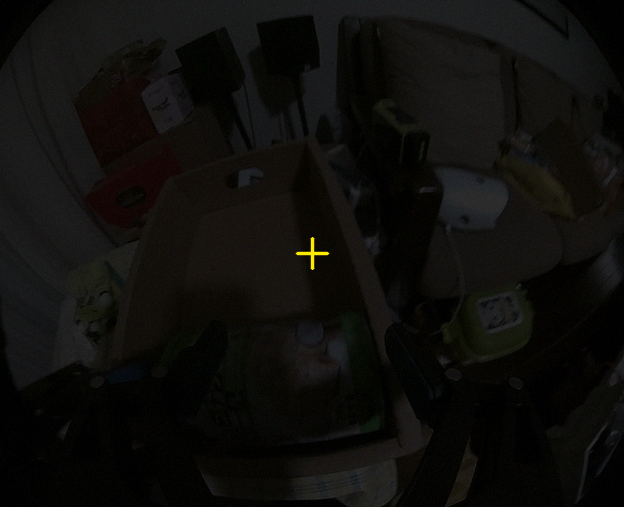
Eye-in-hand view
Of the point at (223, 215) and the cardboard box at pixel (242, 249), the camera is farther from the point at (223, 215).
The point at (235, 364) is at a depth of 130 mm.
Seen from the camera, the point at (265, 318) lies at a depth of 256 mm.
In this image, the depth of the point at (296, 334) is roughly 140 mm.
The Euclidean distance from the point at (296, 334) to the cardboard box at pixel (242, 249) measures 205 mm.
